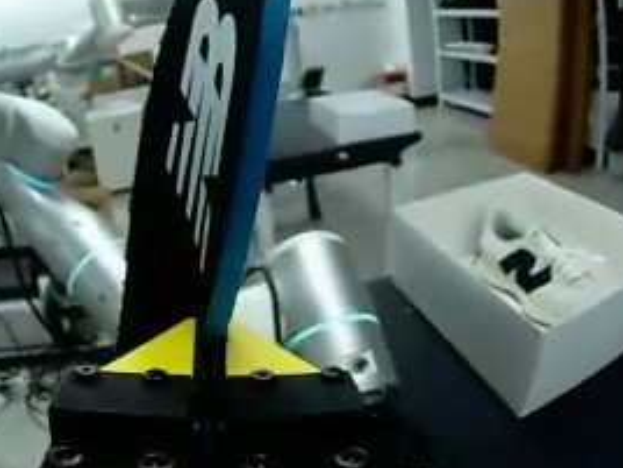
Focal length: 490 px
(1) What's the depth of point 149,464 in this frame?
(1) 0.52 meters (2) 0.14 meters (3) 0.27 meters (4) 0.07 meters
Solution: (4) 0.07 meters
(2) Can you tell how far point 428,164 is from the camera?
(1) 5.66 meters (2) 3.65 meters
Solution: (2) 3.65 meters
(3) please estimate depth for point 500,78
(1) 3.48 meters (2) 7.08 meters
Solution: (1) 3.48 meters
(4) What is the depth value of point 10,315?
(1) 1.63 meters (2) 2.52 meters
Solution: (1) 1.63 meters
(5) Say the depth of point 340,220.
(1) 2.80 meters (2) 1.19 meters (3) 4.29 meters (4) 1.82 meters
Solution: (1) 2.80 meters
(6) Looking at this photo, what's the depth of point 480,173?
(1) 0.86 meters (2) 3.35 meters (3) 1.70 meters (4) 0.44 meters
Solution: (2) 3.35 meters
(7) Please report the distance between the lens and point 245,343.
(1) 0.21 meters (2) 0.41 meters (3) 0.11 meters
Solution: (3) 0.11 meters
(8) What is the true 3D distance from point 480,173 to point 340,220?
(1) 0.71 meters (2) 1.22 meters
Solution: (2) 1.22 meters
